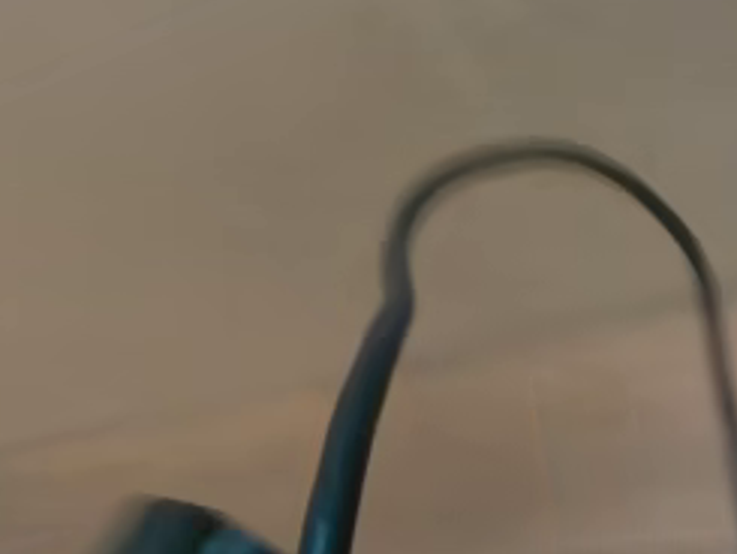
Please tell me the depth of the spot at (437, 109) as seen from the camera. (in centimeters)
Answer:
Approx. 51.8 cm.
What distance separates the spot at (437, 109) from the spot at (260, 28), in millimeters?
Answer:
Approx. 102 mm.
